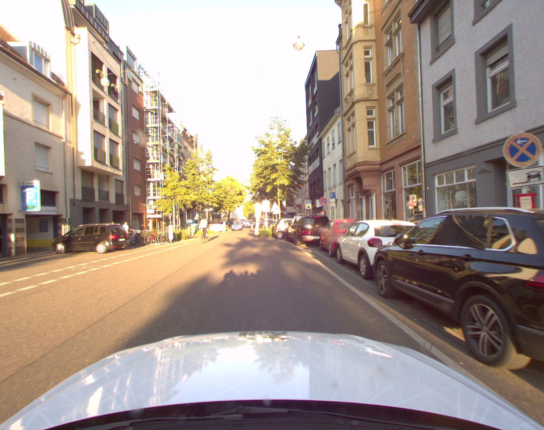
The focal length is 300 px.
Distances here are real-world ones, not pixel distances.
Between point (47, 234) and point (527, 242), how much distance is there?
23997 mm

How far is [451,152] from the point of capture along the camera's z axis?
11073mm

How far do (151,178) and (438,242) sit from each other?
1572 inches

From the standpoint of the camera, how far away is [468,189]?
1247 cm

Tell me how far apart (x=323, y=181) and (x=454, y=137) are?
22.2 metres

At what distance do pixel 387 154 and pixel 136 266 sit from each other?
13551 mm

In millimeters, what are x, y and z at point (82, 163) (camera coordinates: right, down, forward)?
(-13684, -3678, 20940)

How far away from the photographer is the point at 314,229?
52.0 ft

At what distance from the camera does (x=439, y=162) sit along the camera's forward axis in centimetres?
1176

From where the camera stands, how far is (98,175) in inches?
986

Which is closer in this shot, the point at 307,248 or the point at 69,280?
the point at 69,280

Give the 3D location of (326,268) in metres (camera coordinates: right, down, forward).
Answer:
(1.64, 1.62, 9.22)

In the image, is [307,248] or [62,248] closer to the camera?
[307,248]

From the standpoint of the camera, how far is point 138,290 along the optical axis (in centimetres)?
662

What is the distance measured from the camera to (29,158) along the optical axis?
650 inches

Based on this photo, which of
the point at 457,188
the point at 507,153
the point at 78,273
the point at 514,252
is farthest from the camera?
the point at 457,188

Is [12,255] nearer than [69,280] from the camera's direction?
No

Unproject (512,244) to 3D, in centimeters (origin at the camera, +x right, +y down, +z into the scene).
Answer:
(242, 29, 313)

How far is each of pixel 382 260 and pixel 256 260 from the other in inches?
230

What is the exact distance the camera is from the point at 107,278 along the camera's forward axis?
27.7ft

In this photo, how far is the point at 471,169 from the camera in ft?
33.6

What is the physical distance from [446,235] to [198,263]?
8270 millimetres

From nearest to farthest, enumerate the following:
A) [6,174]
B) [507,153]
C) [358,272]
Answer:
[507,153] < [358,272] < [6,174]
